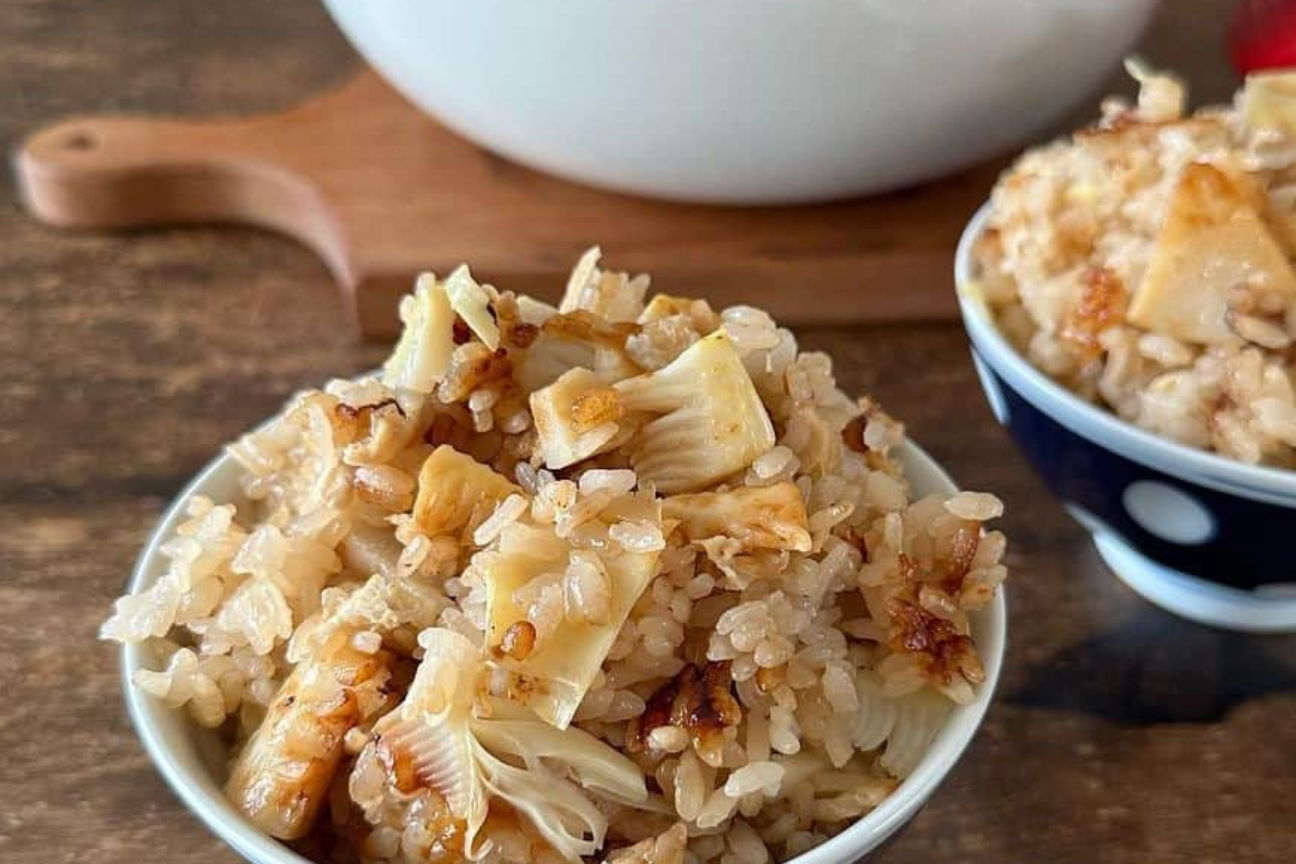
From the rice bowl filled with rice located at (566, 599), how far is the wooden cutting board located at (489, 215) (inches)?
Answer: 8.2
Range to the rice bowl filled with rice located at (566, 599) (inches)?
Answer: 13.6
